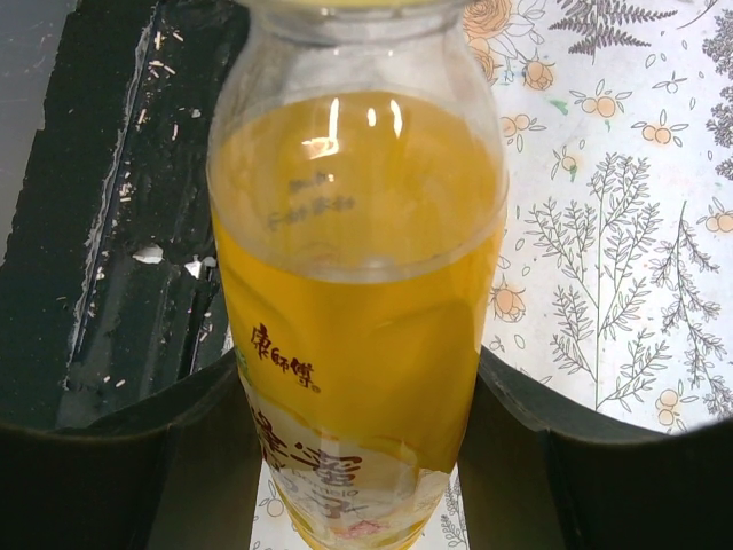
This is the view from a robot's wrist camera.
the point at (551, 146) distance to camera: 0.262 metres
3D distance between the point at (499, 291) and the point at (513, 61): 0.141 metres
estimated depth of the point at (156, 335): 0.258 metres
